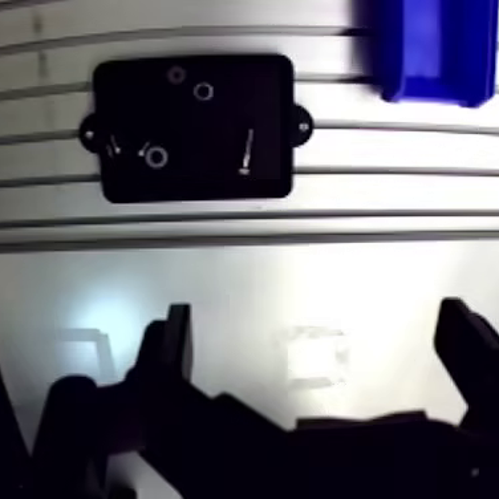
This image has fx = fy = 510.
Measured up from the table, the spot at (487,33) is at 69 millimetres.
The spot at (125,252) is 0 millimetres above the table.
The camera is 527 millimetres above the table.
